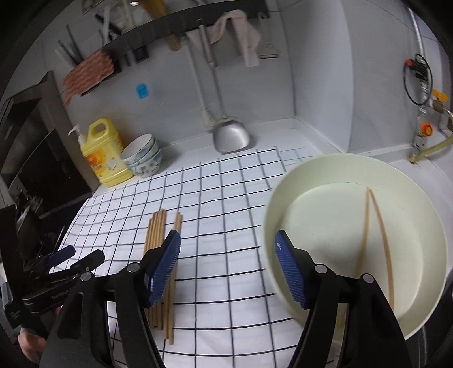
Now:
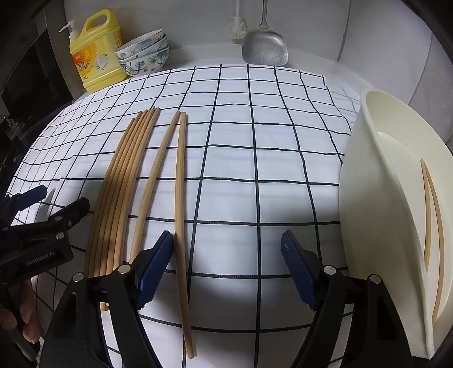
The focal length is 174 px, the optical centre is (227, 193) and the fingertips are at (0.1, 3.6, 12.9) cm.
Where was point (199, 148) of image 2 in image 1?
[193, 238]
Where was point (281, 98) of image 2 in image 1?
[243, 185]
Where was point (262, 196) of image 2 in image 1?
[229, 260]
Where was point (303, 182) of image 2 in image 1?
[253, 247]
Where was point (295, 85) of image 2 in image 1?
[254, 167]
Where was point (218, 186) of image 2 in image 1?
[205, 259]
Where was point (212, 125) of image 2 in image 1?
[199, 221]
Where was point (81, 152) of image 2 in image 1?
[118, 242]
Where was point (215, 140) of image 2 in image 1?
[202, 231]
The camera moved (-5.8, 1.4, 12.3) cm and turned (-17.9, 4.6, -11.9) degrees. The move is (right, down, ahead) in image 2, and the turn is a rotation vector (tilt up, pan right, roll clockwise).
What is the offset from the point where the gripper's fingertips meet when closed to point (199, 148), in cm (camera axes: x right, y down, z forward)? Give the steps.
In image 1: (193, 238)
Lens distortion: too large to triangulate
Estimated depth: about 16.4 cm
Right of the camera: about -2.7 cm
Down from the camera: about -4.4 cm
Offset = (right, down, depth) - fingertips = (-2.7, -4.4, 16.4) - (0.1, 3.6, 12.9) = (-2.8, -8.0, 3.5) cm
Between the fingers? no
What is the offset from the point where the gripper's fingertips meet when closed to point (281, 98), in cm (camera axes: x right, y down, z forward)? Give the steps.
In image 1: (243, 185)
Lens distortion: too large to triangulate
Estimated depth: about 21.4 cm
Right of the camera: about 7.7 cm
Down from the camera: about -13.5 cm
Offset = (right, down, depth) - fingertips = (7.7, -13.5, 21.4) - (0.1, 3.6, 12.9) = (7.6, -17.1, 8.5) cm
Between the fingers? no
